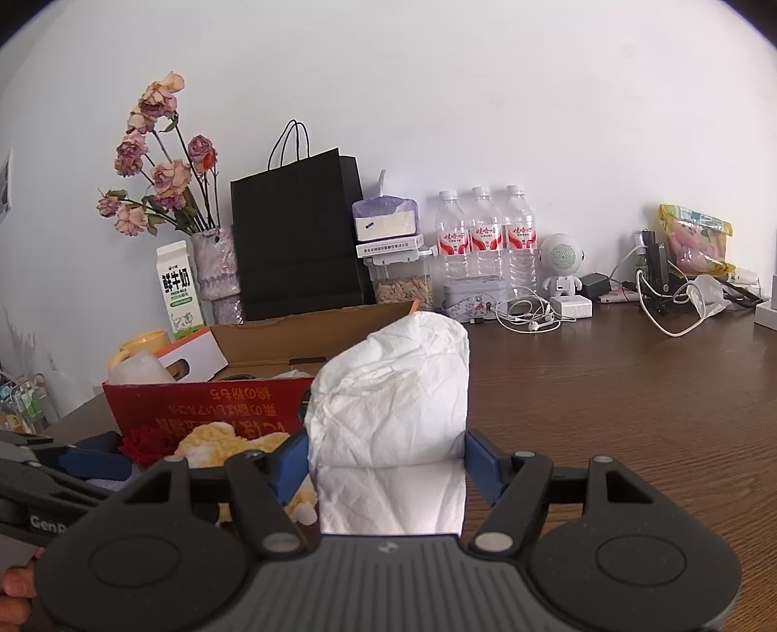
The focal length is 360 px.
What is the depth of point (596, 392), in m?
0.301
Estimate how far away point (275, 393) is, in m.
0.257
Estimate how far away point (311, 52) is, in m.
0.577
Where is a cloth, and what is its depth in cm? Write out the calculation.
Position in the image: (387, 411)
Edges: (305, 421), (465, 424)
Size in pixels = √((465 - 305)² + (424 - 421)²) = 160 px
Actual size ≈ 6.3 cm
Depth = focal length · actual size / size in pixels = 360 · 6.3 / 160 = 14.2 cm
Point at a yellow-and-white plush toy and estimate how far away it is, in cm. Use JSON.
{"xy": [209, 444], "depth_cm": 20.0}
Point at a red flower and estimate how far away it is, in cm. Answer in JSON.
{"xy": [146, 444], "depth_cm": 25.3}
